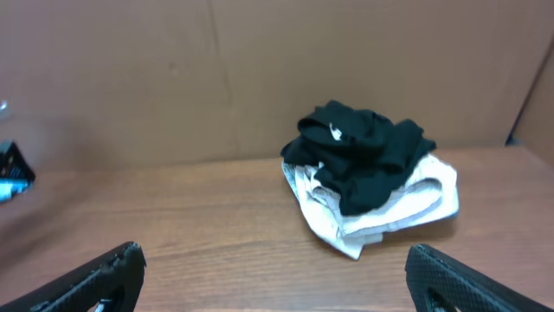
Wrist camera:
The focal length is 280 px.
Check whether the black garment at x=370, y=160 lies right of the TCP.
Yes.

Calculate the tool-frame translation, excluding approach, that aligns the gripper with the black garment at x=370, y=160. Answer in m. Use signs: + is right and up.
0.151, -0.125

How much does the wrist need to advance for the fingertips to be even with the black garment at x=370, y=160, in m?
0.336

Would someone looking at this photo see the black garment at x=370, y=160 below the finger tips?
No.

